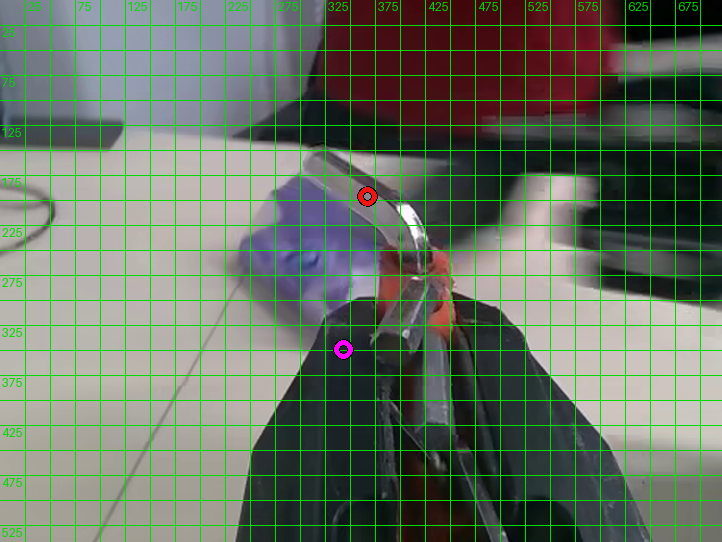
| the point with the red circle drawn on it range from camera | 94 mm. |
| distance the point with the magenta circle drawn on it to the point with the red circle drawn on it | 28 mm. |
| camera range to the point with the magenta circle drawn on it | 76 mm. |
